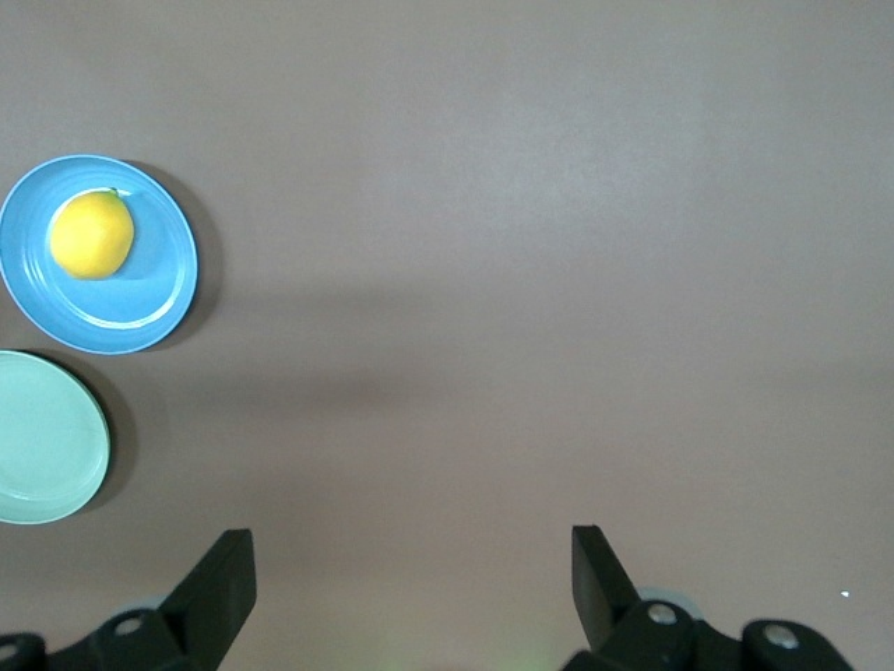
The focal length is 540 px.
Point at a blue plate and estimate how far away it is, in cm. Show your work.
Pixel: (122, 313)
Edges: (99, 155), (99, 352)
Apparent size = 352 - 155 = 197 px
Real size ≈ 19.5 cm
Distance from the camera = focal length * real size / apparent size = 540 * 19.5 / 197 = 53.5 cm
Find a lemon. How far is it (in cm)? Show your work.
Pixel: (91, 236)
Edges: (91, 192), (91, 278)
Apparent size = 278 - 192 = 86 px
Real size ≈ 8.2 cm
Distance from the camera = focal length * real size / apparent size = 540 * 8.2 / 86 = 51.5 cm
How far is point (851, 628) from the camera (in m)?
0.630
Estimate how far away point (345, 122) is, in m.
0.527
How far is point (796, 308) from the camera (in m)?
0.558
